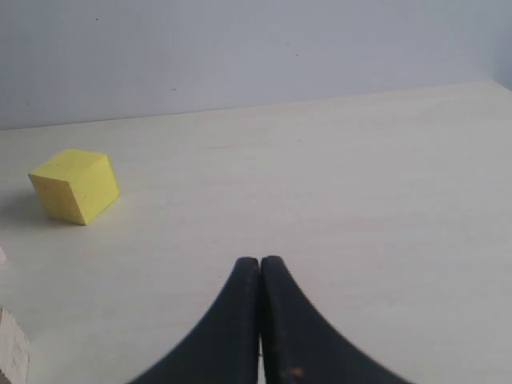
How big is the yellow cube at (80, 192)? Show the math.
Real span ≈ 8.8 cm
Edge pixels: (61, 152), (93, 218)
Apparent span = √((93 - 61)² + (218 - 152)²) = 73 px
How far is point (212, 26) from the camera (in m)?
0.614
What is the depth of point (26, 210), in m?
0.482
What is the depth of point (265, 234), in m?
0.411
